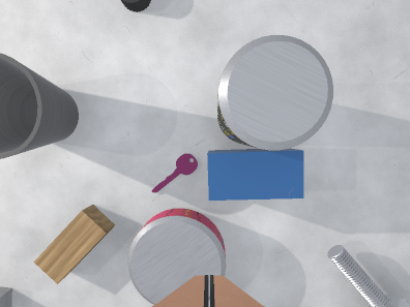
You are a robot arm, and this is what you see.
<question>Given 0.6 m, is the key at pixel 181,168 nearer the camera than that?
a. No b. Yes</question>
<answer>b</answer>
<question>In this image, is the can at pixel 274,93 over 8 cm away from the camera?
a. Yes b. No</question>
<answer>a</answer>
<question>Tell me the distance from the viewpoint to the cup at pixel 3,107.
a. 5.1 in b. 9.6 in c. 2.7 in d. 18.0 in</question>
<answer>b</answer>
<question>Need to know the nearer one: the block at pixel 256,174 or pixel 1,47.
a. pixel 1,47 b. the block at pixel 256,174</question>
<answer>b</answer>
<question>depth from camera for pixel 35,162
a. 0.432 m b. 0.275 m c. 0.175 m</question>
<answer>b</answer>
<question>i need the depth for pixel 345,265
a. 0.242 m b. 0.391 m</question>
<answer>a</answer>
